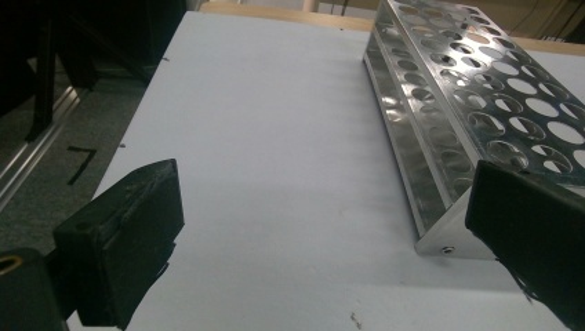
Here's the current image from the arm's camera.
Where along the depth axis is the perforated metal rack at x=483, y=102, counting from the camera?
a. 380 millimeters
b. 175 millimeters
b
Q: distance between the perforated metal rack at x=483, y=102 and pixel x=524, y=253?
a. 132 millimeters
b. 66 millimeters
a
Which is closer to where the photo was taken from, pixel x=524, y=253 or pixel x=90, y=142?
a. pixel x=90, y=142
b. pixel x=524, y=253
b
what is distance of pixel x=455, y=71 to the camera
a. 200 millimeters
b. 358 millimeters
a
